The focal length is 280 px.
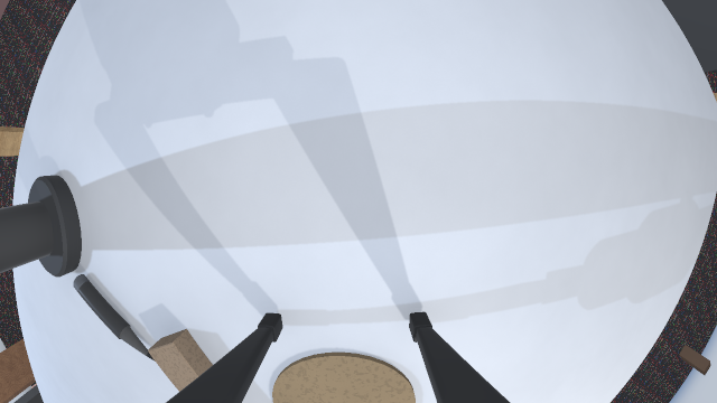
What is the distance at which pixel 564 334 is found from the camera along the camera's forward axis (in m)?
0.15

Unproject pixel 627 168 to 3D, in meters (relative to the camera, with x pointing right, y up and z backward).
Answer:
(0.200, 0.025, -0.137)

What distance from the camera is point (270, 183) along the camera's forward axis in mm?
141

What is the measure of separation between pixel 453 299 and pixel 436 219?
0.05 meters

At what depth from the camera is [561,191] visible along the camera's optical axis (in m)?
0.14

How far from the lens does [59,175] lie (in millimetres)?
141

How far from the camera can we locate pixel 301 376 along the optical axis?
0.15 metres

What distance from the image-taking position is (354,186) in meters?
0.14

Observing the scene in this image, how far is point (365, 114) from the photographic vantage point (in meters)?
0.14

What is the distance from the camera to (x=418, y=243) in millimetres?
144

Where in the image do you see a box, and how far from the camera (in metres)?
(179, 358), 0.135 metres

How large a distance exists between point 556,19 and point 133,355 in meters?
0.42

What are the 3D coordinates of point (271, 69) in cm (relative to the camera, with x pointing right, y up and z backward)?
(-4.7, 7.1, -13.4)

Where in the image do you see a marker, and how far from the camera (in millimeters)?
[108, 314], 142 millimeters
